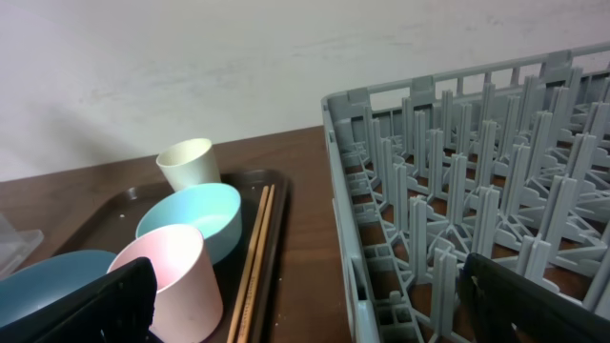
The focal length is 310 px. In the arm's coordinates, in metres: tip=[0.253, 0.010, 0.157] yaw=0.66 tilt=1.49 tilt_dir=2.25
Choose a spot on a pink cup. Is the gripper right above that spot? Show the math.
Pink cup: at (187, 315)
Going straight down, the gripper lands: below the image
Gap right in the image ~ -0.112 m
Gap up in the image ~ 0.081 m
Image right, in the arm's axes = (cos(yaw), sin(yaw)) = (cos(0.66), sin(0.66)) = (0.790, 0.613)
Image up, in the arm's axes = (-sin(yaw), cos(yaw)) = (-0.613, 0.790)
Move = gap right * image right + gap up * image up = -0.112 * (0.790, 0.613) + 0.081 * (-0.613, 0.790) = (-0.138, -0.005) m
Goal = tip + move = (0.253, 0.010) + (-0.138, -0.005) = (0.115, 0.005) m
Length of the move = sqrt((-0.138)**2 + (-0.005)**2) = 0.138 m
Lined up (within 0.02 m)? 0.138 >= 0.02, so no
